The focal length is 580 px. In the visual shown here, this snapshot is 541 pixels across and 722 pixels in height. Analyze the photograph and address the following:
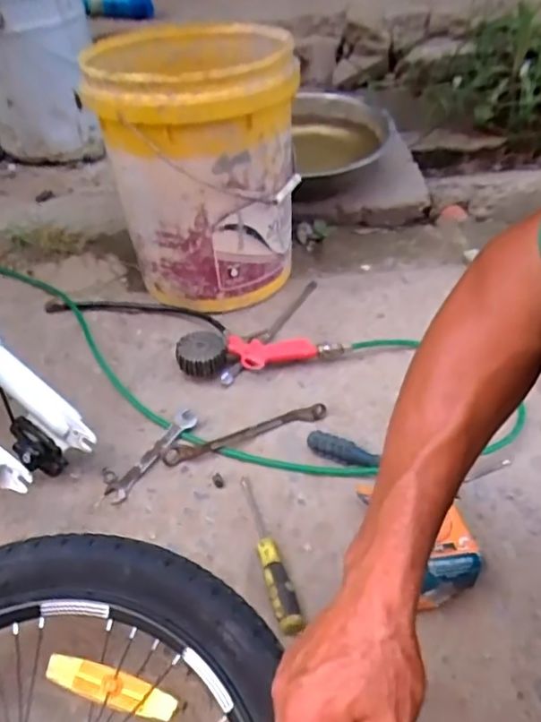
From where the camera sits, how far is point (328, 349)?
2.842 feet

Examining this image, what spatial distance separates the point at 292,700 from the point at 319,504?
376mm

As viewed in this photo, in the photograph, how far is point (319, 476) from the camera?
0.726 metres

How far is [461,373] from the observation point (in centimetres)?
36.3

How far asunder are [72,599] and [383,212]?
957mm

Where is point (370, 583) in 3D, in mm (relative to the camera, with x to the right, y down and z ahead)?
(60, 133, 345)

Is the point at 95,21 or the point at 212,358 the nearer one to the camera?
the point at 212,358

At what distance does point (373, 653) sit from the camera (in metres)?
0.329

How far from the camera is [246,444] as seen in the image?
2.521 feet

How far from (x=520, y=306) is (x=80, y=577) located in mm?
411

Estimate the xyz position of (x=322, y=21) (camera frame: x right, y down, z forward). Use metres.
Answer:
(0.142, -0.934, 1.583)

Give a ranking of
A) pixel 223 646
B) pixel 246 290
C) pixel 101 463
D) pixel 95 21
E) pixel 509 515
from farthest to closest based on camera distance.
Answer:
1. pixel 95 21
2. pixel 246 290
3. pixel 101 463
4. pixel 509 515
5. pixel 223 646

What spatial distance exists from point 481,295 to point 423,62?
4.967ft

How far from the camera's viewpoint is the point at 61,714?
1.816ft

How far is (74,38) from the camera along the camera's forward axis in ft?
4.111

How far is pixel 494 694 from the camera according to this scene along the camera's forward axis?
0.547 m

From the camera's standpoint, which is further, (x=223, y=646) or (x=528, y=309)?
(x=223, y=646)

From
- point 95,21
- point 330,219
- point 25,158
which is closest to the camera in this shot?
point 330,219

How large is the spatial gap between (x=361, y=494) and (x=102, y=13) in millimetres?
1632

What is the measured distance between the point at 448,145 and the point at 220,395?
119.4 cm

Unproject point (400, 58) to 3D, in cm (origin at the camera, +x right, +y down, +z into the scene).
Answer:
(37.1, -86.0, 163.8)

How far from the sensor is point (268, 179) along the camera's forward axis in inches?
34.12
